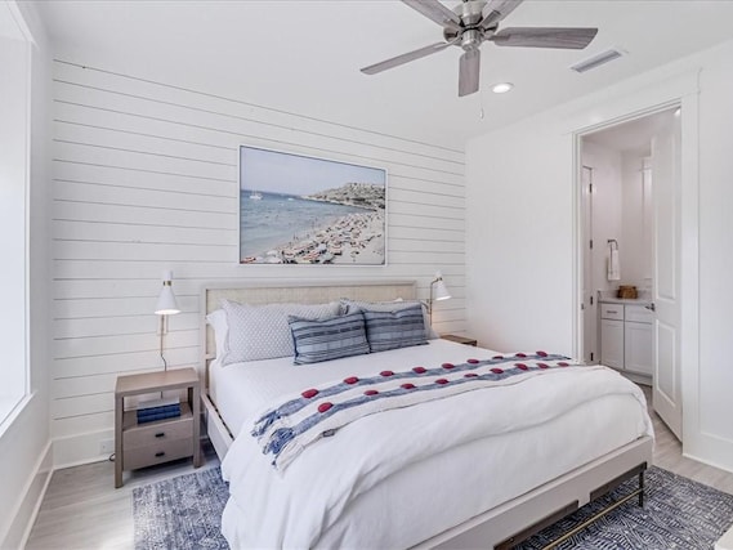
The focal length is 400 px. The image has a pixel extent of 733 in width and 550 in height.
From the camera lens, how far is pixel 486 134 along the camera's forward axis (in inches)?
166

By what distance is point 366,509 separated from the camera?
1.31m

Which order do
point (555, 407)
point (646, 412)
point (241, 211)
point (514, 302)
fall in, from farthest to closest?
1. point (514, 302)
2. point (241, 211)
3. point (646, 412)
4. point (555, 407)

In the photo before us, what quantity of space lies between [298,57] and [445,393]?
7.65 feet

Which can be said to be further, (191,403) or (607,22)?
(191,403)

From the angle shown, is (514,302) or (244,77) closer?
(244,77)

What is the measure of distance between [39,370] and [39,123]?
1418mm

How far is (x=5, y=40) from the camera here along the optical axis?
6.82 ft

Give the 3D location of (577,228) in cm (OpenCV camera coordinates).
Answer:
(183, -40, 343)

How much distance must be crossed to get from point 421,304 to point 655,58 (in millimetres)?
2396

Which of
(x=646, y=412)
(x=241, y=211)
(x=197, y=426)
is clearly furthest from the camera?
(x=241, y=211)

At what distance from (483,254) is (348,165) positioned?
174 cm

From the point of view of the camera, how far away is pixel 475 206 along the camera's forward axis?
4.37 meters

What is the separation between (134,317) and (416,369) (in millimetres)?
2028

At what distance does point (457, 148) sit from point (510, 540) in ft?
12.4

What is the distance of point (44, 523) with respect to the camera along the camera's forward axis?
2063mm

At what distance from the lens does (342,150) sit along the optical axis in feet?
12.1

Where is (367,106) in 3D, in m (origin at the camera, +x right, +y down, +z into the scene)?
(0.01, -1.47, 3.47)

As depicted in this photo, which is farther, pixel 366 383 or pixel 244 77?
pixel 244 77

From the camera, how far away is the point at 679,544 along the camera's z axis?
187 cm

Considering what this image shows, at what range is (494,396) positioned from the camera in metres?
1.75

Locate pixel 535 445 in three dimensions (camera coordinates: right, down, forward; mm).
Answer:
(725, 729, 1705)

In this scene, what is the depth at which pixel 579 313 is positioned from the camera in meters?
3.46
